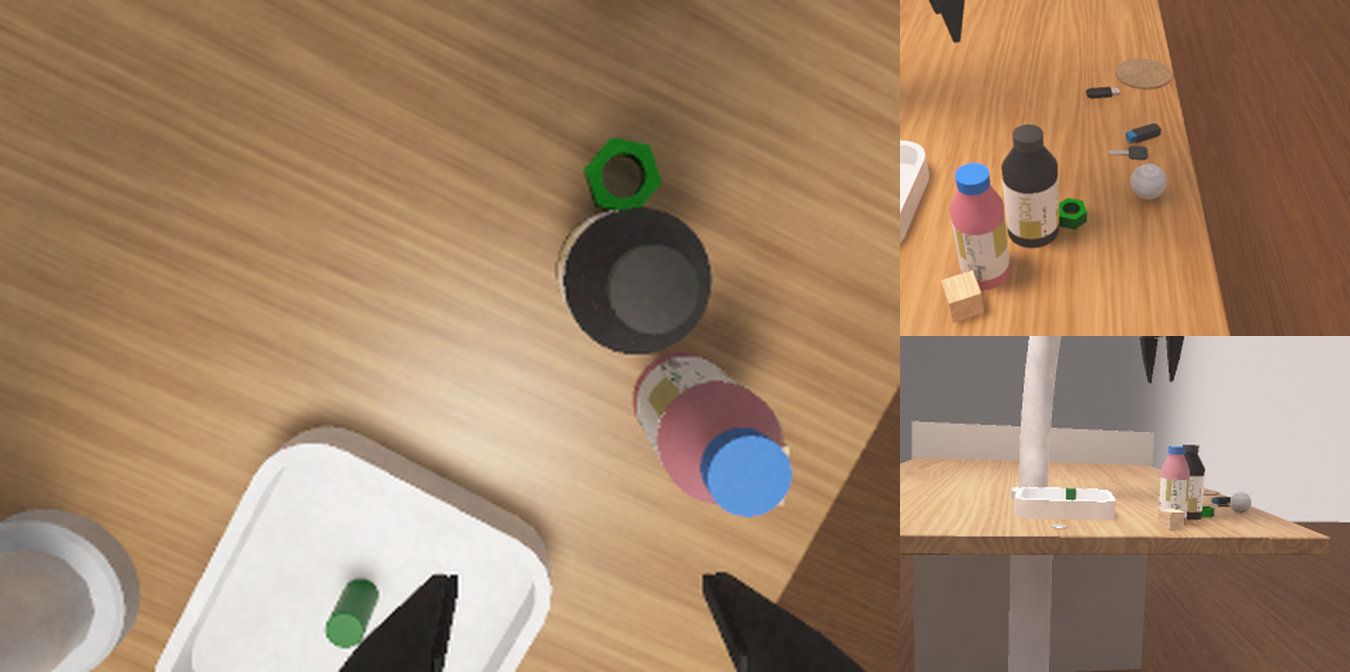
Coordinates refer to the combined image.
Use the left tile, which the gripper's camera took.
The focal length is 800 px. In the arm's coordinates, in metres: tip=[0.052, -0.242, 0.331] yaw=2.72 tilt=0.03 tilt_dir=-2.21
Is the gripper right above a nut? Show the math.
Nut: at (644, 163)
Where the gripper would land: (549, 379)
Gap right in the picture ≈ 0.043 m
Gap up in the picture ≈ 0.106 m
Picture right, in the arm's axes = (cos(yaw), sin(yaw)) = (cos(2.72), sin(2.72)) = (-0.912, 0.409)
Picture up, in the arm's axes = (-sin(yaw), cos(yaw)) = (-0.409, -0.912)
Move = gap right · picture right + gap up · picture up = 0.043 · (-0.912, 0.409) + 0.106 · (-0.409, -0.912) = (-0.083, -0.079) m
New position = tip + move = (0.052, -0.242) + (-0.083, -0.079) = (-0.031, -0.321) m
Distance to move = √((-0.083)² + (-0.079)²) = 0.115 m
Lined up (within 0.02 m)? 0.115 ≥ 0.02, so no
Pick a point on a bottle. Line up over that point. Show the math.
Bottle: at (712, 434)
Where the gripper would land: (549, 379)
Gap right in the picture ≈ 0.058 m
Gap up in the picture ≈ 0.000 m
Picture right, in the arm's axes = (cos(yaw), sin(yaw)) = (cos(2.72), sin(2.72)) = (-0.912, 0.409)
Picture up, in the arm's axes = (-sin(yaw), cos(yaw)) = (-0.409, -0.912)
Move = gap right · picture right + gap up · picture up = 0.058 · (-0.912, 0.409) + 0.000 · (-0.409, -0.912) = (-0.053, 0.024) m
New position = tip + move = (0.052, -0.242) + (-0.053, 0.024) = (-0.001, -0.218) m
Distance to move = √((-0.053)² + 0.024²) = 0.058 m
Lined up already (within 0.02 m)? 0.058 ≥ 0.02, so no
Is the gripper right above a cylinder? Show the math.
Cylinder: at (353, 613)
Where the gripper would land: (549, 379)
Gap right in the picture ≈ -0.096 m
Gap up in the picture ≈ -0.109 m
Picture right, in the arm's axes = (cos(yaw), sin(yaw)) = (cos(2.72), sin(2.72)) = (-0.912, 0.409)
Picture up, in the arm's axes = (-sin(yaw), cos(yaw)) = (-0.409, -0.912)
Move = gap right · picture right + gap up · picture up = -0.096 · (-0.912, 0.409) + (-0.109) · (-0.409, -0.912) = (0.132, 0.060) m
New position = tip + move = (0.052, -0.242) + (0.132, 0.060) = (0.184, -0.182) m
Distance to move = √(0.132² + 0.060²) = 0.145 m
Lined up (within 0.02 m)? 0.145 ≥ 0.02, so no
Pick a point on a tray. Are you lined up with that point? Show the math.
Tray: at (302, 578)
Where the gripper would land: (549, 379)
Gap right in the picture ≈ -0.132 m
Gap up in the picture ≈ -0.109 m
Picture right, in the arm's axes = (cos(yaw), sin(yaw)) = (cos(2.72), sin(2.72)) = (-0.912, 0.409)
Picture up, in the arm's axes = (-sin(yaw), cos(yaw)) = (-0.409, -0.912)
Move = gap right · picture right + gap up · picture up = -0.132 · (-0.912, 0.409) + (-0.109) · (-0.409, -0.912) = (0.165, 0.045) m
New position = tip + move = (0.052, -0.242) + (0.165, 0.045) = (0.217, -0.197) m
Distance to move = √(0.165² + 0.045²) = 0.171 m
Lined up (within 0.02 m)? 0.171 ≥ 0.02, so no
